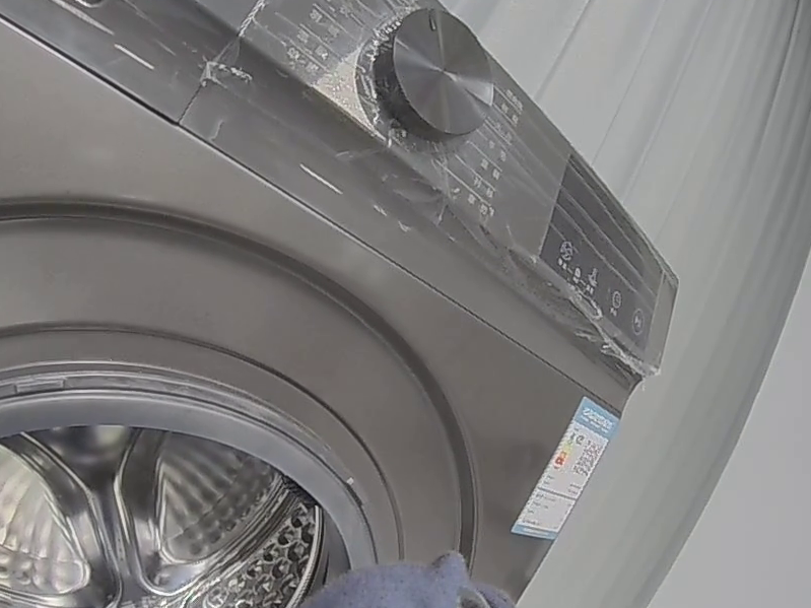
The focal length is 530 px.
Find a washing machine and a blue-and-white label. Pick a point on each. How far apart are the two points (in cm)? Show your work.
Washing machine: at (118, 265), depth ≈ 19.3 cm
Blue-and-white label: at (585, 438), depth ≈ 38.2 cm
Offset across the image ≈ 27.4 cm
Depth offset = 38.2 - 19.3 = 18.9 cm
Straight-line distance = sqrt(offset across the image^2 + depth offset^2) = sqrt(27.4^2 + 18.9^2) = 33.3 cm
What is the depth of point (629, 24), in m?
1.14
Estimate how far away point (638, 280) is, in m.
0.37
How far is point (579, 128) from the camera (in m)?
1.11
